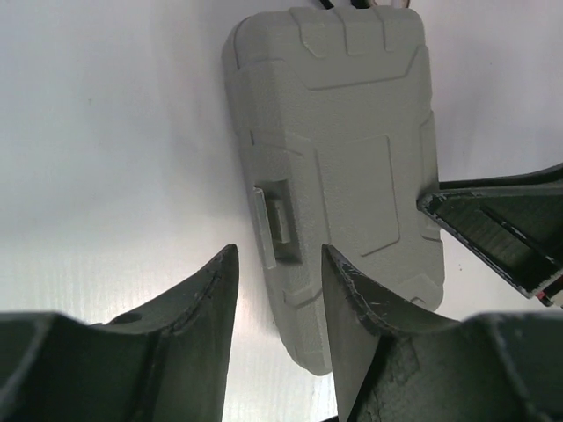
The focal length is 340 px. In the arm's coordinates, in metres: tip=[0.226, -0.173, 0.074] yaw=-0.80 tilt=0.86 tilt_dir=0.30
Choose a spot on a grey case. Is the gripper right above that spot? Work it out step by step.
Grey case: at (329, 90)
Going straight down, the gripper lands at: (228, 229)
Error right in the picture ~ 0.046 m
Error up in the picture ~ 0.079 m
Picture right, in the arm's axes = (cos(yaw), sin(yaw)) = (cos(-0.80), sin(-0.80)) = (0.697, -0.717)
Picture up, in the arm's axes = (-sin(yaw), cos(yaw)) = (0.717, 0.697)
Move = error right * picture right + error up * picture up = 0.046 * (0.697, -0.717) + 0.079 * (0.717, 0.697) = (0.089, 0.022) m
New position = tip + move = (0.226, -0.173) + (0.089, 0.022) = (0.315, -0.151) m
Distance to move = sqrt(0.089**2 + 0.022**2) = 0.092 m
Lined up (within 0.02 m)? 0.092 >= 0.02, so no
